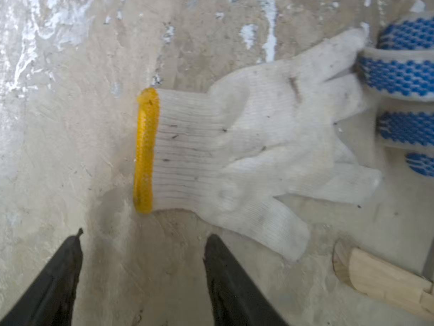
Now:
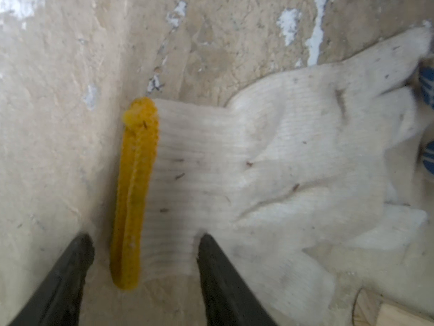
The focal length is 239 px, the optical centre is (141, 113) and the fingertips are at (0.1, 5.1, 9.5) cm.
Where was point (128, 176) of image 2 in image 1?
[140, 134]
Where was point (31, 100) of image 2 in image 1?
[81, 93]
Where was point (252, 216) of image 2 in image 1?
[229, 166]
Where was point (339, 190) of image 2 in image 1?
[294, 148]
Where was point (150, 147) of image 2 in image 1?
[154, 117]
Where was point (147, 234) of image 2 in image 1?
[156, 176]
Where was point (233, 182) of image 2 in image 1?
[214, 142]
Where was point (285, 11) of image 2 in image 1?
[245, 26]
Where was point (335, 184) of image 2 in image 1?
[291, 144]
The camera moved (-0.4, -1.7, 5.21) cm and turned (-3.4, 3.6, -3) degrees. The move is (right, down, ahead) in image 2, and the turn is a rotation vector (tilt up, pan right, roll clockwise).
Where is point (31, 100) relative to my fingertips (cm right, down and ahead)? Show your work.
Same point in image 1: (81, 93)
Lens distortion: small
Without the rotation = (81, 93) rotated by (3.4, -3.6, 3) degrees = (66, 75)
Shift in x = 66 - 31 = 35 px
Pixels from centre = 66 - 141 = -75 px
Depth = (focal length * move right - pixels from centre * move ahead) / shift = (239 * (-0.4) - (-75) * 5.21) / 35 = (-95.6 - (-390.75)) / 35 = 295.15 / 35 = 8.4 cm
Right of the camera = (x - centre x) * depth / focal length = (31 - 141) * 8.4 / 239 = -3.9 cm
Down from the camera = (y - centre y) * depth / focal length = (100 - 113) * 8.4 / 239 = -0.5 cm
Offset = (right, down, depth) - fingertips = (-3.9, -0.5, 8.4) - (0.1, 5.1, 9.5) = (-4.0, -5.6, -1.1) cm
Would the fingertips close on that exact spot? no
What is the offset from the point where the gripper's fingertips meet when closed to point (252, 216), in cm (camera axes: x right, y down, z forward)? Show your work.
Same point in image 1: (229, 166)
Lens distortion: small
Without the rotation = (229, 166) rotated by (3.4, -3.6, 3) degrees = (209, 154)
Shift in y = 154 - 216 = -62 px
Pixels from centre = 154 - 113 = 41 px
Depth = (focal length * move down - pixels from centre * move ahead) / shift = (239 * (-1.7) - 41 * 5.21) / (-62) = (-406.3 - 213.61) / (-62) = -619.91 / (-62) = 10.0 cm
Right of the camera ≈ 4.7 cm
Down from the camera ≈ 4.0 cm
Offset = (right, down, depth) - fingertips = (4.7, 4.0, 10.0) - (0.1, 5.1, 9.5) = (4.6, -1.1, 0.5) cm
Would the fingertips close on that exact spot? maybe
